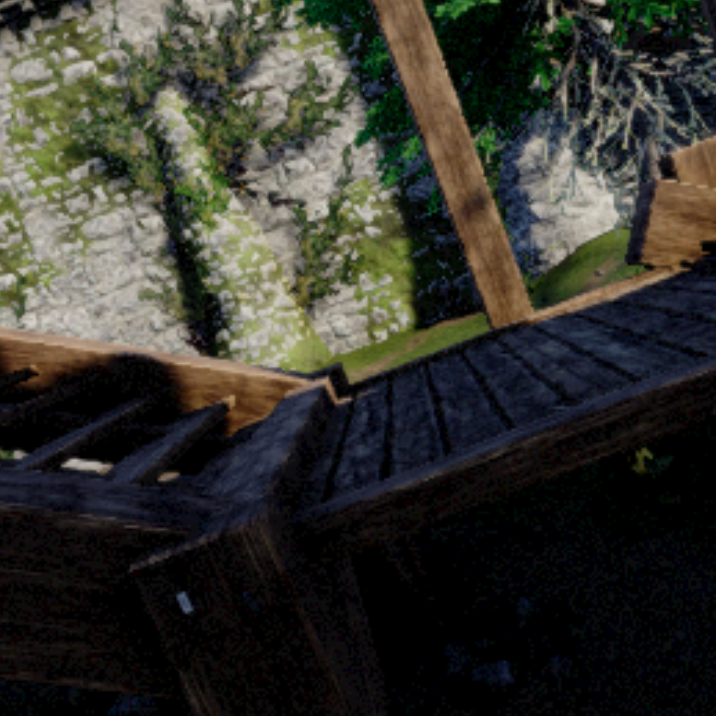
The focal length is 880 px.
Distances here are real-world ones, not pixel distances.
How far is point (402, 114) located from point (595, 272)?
12.1 meters

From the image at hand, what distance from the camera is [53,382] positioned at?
5.53 metres

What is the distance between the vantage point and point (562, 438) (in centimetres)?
263

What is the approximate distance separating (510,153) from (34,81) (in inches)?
583

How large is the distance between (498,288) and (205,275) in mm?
22361

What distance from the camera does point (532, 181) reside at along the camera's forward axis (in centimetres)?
2512

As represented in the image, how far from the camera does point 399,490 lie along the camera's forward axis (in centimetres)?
267

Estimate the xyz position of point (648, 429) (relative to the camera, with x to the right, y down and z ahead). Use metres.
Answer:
(0.89, 0.22, 2.61)

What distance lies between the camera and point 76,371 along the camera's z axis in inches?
217

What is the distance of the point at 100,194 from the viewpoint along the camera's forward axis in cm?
2910

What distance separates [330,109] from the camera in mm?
28487

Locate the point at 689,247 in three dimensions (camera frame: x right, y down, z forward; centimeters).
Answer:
(204, -66, 527)

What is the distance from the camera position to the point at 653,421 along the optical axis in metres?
2.61

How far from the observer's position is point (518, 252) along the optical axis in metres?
25.9

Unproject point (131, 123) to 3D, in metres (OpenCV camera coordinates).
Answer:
(-6.86, -7.18, 28.81)
